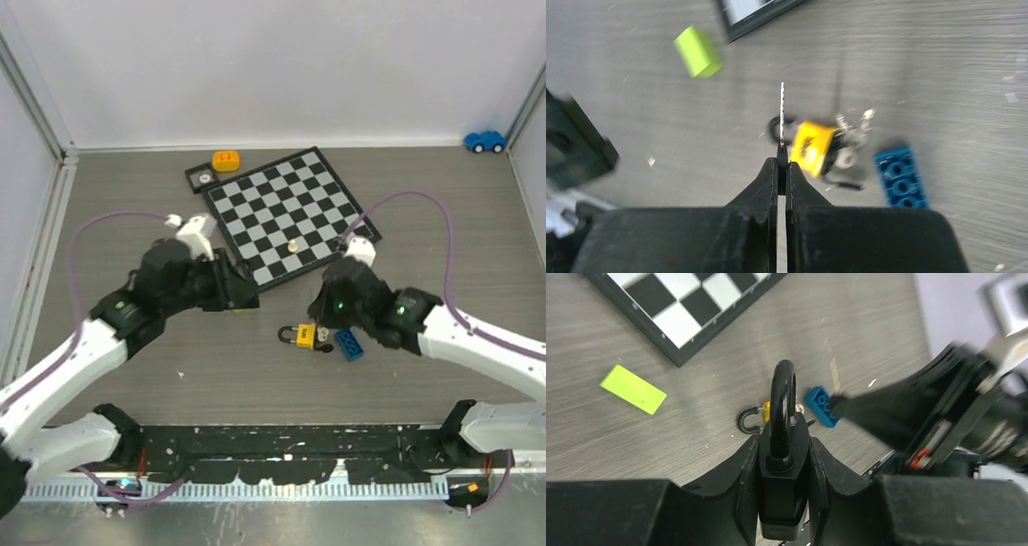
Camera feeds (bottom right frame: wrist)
Tell me how wide the lime-green block @ (633, 389) is. Tell me briefly. In reality, the lime-green block @ (633, 389) is 1 in wide.
The lime-green block @ (633, 389) is how far from the camera? Tell me briefly. From the lens, the lime-green block @ (633, 389) is about 9 in away.
Not the pixel distance, the real one: how far is the black padlock @ (780, 492) from the lime-green block @ (633, 389)? Tell me briefly. distance from the black padlock @ (780, 492) to the lime-green block @ (633, 389) is roughly 8 in
